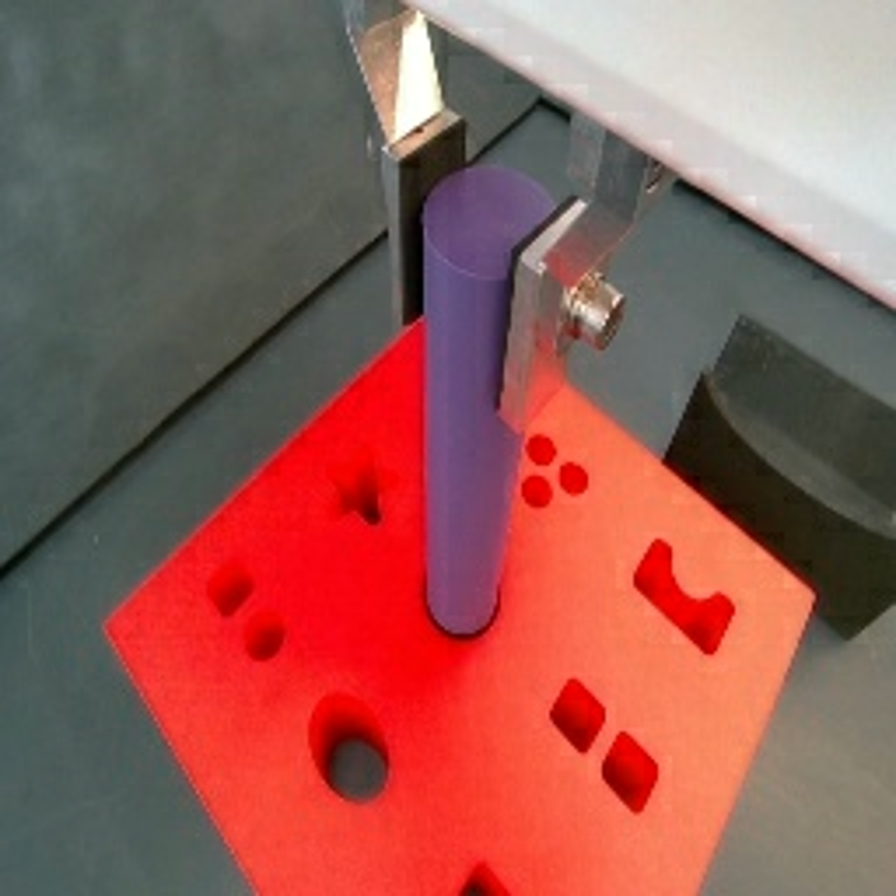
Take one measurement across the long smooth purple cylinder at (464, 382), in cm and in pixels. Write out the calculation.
Real size ≈ 14.3 cm
Edges: (434, 617), (493, 170)
Size in the image = √((493 - 434)² + (617 - 170)²) = 451 px
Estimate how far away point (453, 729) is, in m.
0.219
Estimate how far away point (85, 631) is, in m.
0.286
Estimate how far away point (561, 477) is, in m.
0.285
